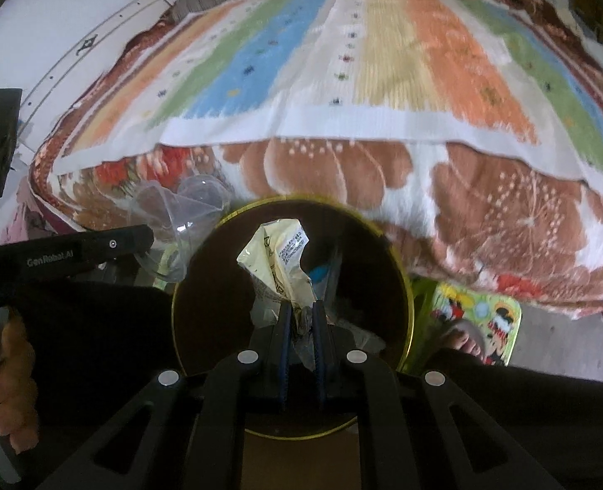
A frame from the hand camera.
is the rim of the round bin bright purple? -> no, it's yellow
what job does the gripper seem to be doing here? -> it looks like it's putting trash into a bin or taking it out.
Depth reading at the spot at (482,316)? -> roughly 39 cm
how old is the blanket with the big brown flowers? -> can't tell from the photo
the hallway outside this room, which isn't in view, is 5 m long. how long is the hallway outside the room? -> the hallway is 5 m long.
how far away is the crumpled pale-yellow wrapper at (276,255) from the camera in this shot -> roughly 13 cm
